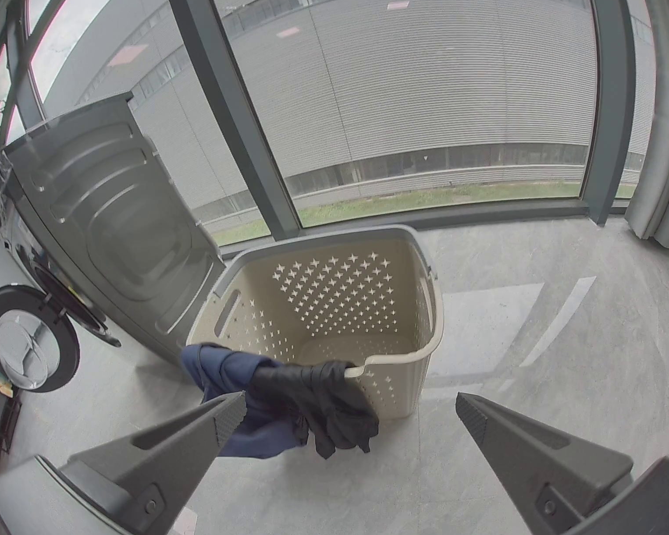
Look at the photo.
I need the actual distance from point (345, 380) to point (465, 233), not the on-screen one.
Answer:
My estimate is 0.861 meters.
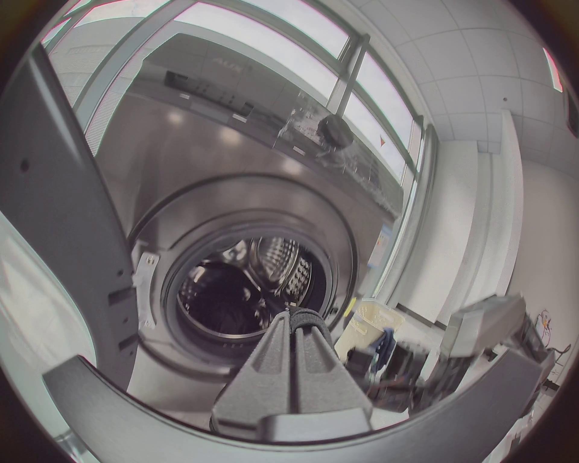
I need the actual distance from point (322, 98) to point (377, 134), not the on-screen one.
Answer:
My estimate is 0.735 meters.
